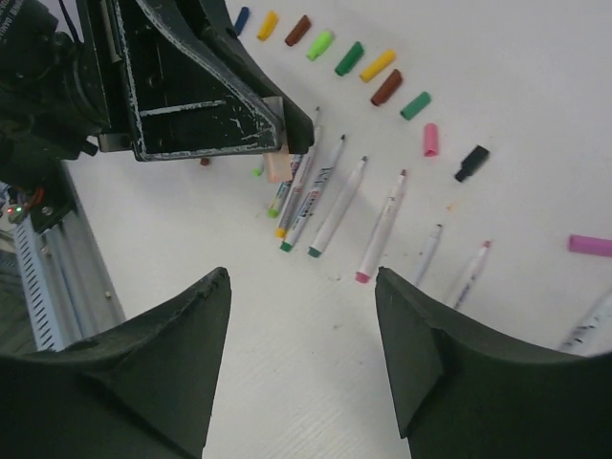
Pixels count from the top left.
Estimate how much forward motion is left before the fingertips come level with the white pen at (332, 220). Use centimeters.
15.4 centimeters.
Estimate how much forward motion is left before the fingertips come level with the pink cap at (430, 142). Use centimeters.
20.0 centimeters.
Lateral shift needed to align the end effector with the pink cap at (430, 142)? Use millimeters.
Right 115 millimeters.
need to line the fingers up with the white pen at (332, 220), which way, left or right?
Right.
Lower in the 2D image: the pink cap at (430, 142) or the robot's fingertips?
The robot's fingertips.
